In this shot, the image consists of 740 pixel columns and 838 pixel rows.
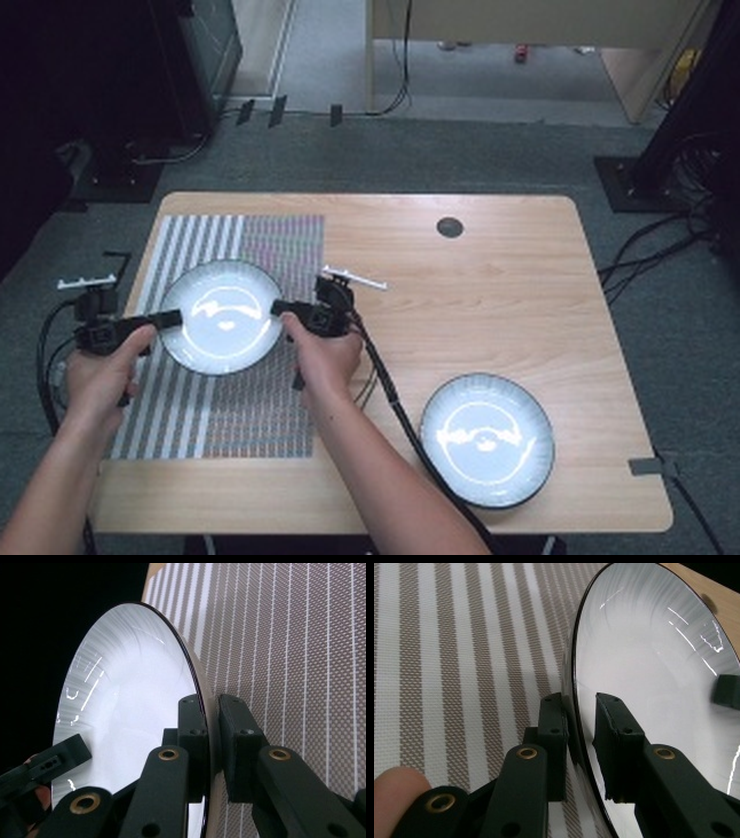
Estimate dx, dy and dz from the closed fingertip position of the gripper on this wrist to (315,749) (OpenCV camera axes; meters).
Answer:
(0.060, 0.020, 0.019)

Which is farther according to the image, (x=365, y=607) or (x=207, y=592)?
(x=207, y=592)

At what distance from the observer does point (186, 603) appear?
0.278 meters

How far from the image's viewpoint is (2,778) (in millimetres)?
182

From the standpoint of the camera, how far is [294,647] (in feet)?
0.514

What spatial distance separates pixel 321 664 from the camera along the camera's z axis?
0.140 metres

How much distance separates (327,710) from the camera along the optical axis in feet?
0.431

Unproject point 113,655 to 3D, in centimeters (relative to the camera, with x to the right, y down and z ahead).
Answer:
(-5.0, -3.3, 18.3)

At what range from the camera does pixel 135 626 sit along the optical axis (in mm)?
158

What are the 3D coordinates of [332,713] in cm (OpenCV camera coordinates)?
(7.9, 0.7, 12.9)

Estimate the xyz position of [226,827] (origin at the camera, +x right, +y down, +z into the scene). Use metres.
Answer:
(0.029, 0.084, 0.165)

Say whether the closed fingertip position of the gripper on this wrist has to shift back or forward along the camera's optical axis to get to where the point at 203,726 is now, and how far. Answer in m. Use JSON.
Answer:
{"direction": "back", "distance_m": 0.033}

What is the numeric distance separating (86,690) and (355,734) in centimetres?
18.7

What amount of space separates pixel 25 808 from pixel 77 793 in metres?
0.191

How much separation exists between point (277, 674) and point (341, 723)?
2.01 inches

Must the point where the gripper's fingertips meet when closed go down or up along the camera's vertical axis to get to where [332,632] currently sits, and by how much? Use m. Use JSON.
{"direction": "up", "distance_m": 0.045}

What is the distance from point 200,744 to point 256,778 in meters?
0.019

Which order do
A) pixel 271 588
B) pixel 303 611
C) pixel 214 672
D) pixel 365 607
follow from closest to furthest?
pixel 365 607 → pixel 303 611 → pixel 271 588 → pixel 214 672

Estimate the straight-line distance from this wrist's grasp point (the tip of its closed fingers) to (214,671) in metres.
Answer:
0.107

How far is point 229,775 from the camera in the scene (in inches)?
3.05

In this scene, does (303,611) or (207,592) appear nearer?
(303,611)

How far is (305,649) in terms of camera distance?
0.150 meters

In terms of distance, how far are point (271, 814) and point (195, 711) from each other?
0.130ft

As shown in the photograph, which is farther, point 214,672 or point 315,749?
point 214,672

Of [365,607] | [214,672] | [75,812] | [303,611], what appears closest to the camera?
[75,812]

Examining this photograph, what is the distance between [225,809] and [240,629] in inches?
5.35

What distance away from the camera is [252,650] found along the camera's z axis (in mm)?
184
